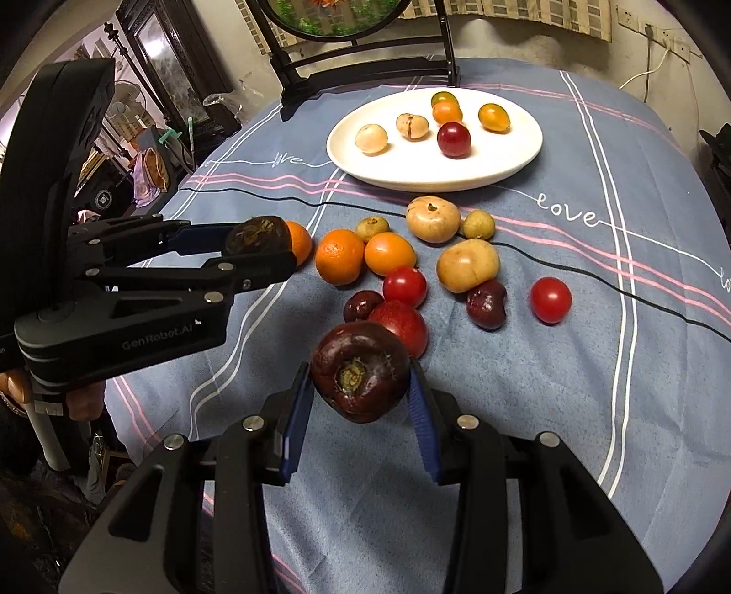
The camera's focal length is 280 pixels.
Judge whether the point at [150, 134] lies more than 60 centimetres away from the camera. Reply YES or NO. YES
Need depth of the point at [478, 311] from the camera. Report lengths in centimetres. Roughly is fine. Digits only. 17
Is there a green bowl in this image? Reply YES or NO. NO
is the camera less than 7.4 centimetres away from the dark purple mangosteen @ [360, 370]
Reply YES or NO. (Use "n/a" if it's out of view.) NO
